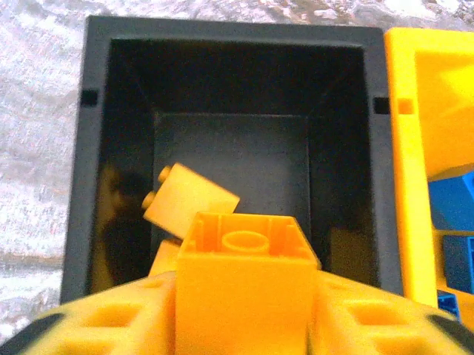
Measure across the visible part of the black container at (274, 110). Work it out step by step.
Physical size ≈ 11.7 cm
Opposite edges: (76, 159), (391, 151)
Apparent size = √((391 - 76)² + (159 - 151)²) = 315 px
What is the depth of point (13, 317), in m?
0.166
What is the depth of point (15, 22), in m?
0.191
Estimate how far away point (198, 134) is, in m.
0.185
